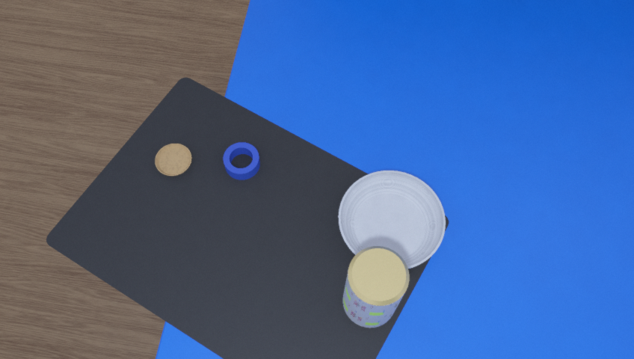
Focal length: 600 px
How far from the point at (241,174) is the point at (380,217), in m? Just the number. 0.195
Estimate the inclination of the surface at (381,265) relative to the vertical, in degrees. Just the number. 90
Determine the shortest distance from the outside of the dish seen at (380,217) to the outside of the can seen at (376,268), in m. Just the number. 0.004
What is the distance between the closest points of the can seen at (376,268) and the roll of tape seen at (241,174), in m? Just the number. 0.198
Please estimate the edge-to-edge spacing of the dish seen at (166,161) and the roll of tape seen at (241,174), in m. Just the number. 0.045
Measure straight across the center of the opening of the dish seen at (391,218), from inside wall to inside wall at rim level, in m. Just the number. 0.132
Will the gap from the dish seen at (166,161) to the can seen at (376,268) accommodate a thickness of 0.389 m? no
